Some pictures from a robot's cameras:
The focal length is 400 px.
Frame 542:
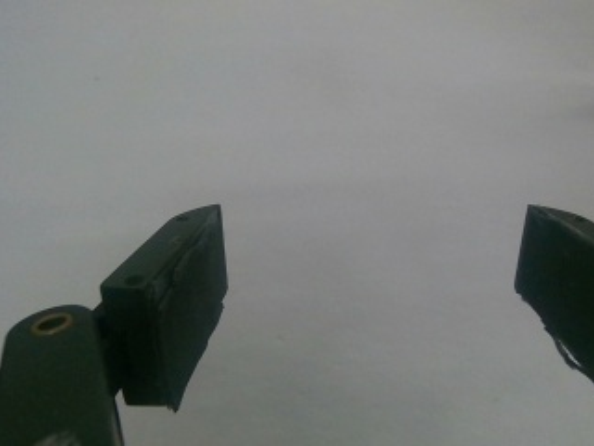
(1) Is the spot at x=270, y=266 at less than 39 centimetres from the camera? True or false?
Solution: true
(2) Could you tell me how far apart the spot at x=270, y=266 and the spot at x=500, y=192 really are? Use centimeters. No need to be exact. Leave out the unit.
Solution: 11
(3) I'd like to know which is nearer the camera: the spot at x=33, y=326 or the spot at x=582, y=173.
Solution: spot at x=33, y=326
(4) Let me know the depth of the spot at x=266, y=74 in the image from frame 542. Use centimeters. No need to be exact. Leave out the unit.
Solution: 23
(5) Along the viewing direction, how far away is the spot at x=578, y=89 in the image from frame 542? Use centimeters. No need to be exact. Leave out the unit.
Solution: 23
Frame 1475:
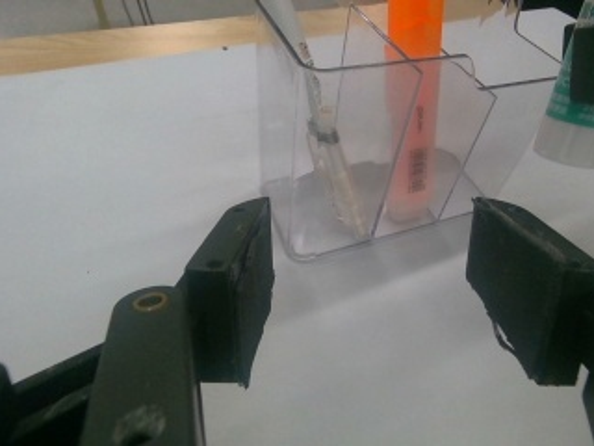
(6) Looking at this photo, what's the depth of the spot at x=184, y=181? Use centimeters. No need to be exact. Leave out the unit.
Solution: 23
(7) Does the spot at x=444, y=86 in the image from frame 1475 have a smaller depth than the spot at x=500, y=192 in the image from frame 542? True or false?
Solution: true
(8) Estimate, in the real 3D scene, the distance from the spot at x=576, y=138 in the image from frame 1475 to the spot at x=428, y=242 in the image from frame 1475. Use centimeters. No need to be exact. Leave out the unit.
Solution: 9
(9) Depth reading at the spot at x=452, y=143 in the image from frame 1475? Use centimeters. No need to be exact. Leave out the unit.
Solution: 17
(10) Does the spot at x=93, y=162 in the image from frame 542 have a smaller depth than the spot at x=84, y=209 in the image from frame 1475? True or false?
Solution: true
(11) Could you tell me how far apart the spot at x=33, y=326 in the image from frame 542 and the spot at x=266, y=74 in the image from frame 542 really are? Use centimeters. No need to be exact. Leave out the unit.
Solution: 19
